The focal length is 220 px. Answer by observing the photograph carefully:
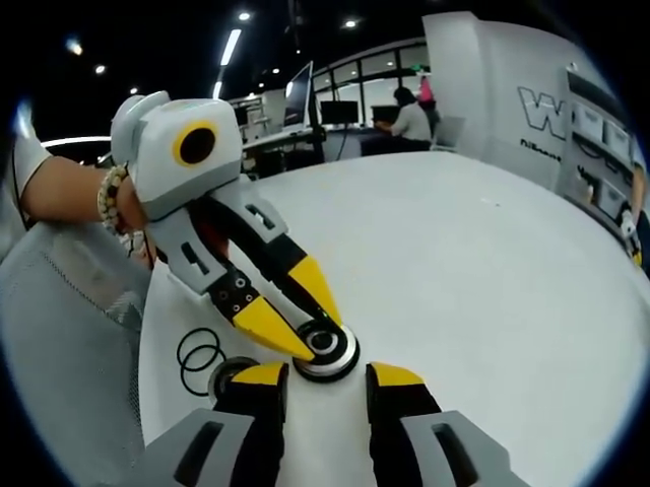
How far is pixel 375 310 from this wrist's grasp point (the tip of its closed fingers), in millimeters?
56

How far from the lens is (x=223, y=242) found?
163mm

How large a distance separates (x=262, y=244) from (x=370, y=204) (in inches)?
9.70

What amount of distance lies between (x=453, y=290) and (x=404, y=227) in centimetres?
11.9

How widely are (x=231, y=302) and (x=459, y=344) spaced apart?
0.155 m

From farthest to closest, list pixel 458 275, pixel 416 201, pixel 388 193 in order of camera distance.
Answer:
1. pixel 388 193
2. pixel 416 201
3. pixel 458 275

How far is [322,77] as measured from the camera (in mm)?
3566

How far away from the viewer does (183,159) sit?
8.7 cm

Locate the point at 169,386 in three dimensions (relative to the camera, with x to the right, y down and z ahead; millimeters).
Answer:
(-123, 99, 111)

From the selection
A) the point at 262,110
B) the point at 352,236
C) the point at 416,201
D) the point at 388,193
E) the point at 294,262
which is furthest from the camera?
the point at 262,110

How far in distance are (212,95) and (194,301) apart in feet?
18.544

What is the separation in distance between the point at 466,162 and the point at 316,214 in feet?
2.452

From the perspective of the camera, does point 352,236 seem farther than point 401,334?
Yes

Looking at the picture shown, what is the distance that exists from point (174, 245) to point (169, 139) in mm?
60

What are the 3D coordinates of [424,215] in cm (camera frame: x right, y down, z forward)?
(14.4, -6.5, 29.3)

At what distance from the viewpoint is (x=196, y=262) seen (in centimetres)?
10.7

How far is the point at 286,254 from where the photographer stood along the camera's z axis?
0.130 metres

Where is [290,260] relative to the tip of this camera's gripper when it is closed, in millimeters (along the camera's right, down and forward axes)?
(-26, -61, 3)

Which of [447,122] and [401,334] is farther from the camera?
[447,122]

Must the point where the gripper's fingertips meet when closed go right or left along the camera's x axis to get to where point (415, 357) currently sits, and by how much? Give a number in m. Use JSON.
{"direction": "right", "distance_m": 0.056}

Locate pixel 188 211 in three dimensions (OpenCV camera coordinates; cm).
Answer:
(-9.0, -3.1, 11.6)

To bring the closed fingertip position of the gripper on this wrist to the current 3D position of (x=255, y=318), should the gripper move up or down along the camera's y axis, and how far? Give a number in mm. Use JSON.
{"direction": "up", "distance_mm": 31}

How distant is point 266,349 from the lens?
0.143m

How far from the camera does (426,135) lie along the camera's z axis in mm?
1611

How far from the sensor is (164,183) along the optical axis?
84 mm

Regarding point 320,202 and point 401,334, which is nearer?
point 401,334

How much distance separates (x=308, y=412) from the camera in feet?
0.342
